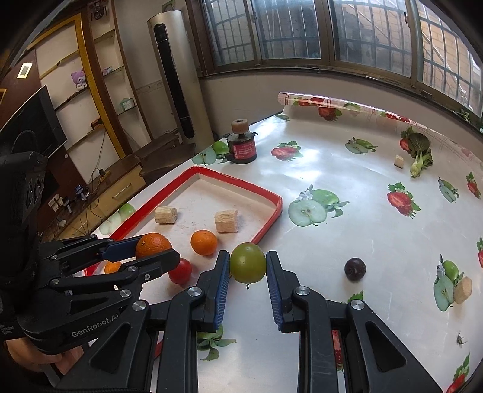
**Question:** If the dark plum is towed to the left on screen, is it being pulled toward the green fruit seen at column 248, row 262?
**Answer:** Yes

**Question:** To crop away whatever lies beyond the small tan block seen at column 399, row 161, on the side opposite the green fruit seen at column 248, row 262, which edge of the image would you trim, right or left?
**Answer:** Right

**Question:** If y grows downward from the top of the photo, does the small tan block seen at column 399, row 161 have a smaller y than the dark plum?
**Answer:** Yes

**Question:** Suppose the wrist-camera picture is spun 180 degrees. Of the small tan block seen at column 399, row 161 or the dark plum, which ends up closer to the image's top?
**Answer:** The dark plum

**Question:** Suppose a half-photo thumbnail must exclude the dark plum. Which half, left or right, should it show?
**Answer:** Left

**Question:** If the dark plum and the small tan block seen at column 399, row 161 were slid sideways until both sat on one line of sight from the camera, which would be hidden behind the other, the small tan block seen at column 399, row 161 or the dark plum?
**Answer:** The small tan block

